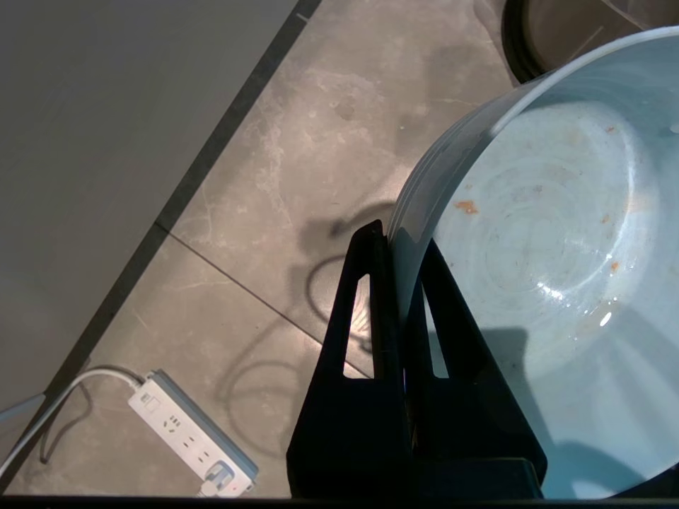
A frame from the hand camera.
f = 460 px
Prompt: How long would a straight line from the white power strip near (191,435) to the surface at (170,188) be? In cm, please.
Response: It's about 34.3 centimeters.

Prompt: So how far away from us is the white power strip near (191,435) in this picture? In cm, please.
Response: The white power strip near (191,435) sits about 64.3 centimeters away.

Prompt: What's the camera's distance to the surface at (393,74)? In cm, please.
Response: Its depth is about 62.9 centimeters.

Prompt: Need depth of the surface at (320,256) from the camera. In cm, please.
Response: 65.0 centimeters, roughly.

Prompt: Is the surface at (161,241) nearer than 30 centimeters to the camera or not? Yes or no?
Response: no

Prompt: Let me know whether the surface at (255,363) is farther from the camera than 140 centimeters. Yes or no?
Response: no

